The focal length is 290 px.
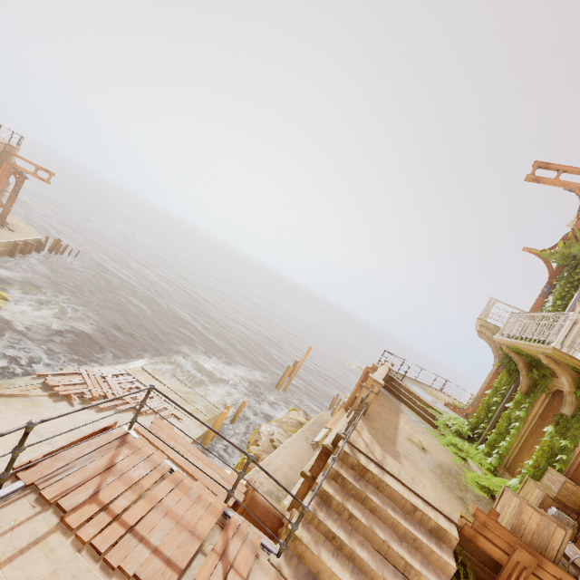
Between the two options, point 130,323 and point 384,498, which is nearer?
point 384,498

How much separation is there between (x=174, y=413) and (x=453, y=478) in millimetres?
13657

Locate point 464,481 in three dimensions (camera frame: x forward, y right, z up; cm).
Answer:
(838, 504, -554)

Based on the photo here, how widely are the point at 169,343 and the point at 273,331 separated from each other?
2997cm

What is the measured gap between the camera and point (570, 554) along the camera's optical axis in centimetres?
599

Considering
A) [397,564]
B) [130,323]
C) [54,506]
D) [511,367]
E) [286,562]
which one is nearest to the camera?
[54,506]

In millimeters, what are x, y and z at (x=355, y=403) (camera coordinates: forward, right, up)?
(9336, 2115, -3661)

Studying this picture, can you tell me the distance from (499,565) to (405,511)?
1889 mm

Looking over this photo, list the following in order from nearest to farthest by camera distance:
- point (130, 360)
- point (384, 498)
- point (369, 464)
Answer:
1. point (384, 498)
2. point (369, 464)
3. point (130, 360)

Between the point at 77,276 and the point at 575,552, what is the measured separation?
38.5 m

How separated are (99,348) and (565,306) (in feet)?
86.2

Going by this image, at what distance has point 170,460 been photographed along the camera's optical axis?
528 cm

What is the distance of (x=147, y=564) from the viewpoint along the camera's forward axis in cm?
357

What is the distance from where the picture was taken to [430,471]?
775cm

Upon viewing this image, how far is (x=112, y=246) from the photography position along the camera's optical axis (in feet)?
173

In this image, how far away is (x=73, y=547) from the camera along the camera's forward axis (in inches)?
134

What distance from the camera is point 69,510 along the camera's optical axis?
3.68 metres

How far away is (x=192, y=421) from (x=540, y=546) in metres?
15.2

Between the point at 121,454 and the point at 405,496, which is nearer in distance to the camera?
the point at 121,454

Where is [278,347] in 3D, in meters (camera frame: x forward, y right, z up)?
(46.62, -1.82, -9.25)

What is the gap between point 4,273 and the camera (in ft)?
77.9

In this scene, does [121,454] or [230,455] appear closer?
[121,454]

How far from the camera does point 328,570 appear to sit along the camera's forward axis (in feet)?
15.0
